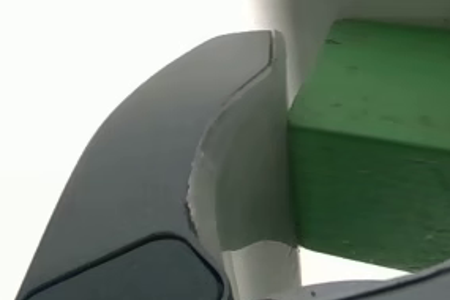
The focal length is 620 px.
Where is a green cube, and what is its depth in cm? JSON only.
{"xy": [397, 142], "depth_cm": 10.8}
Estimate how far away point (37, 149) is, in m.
0.229
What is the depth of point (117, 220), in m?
0.079
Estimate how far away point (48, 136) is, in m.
0.222
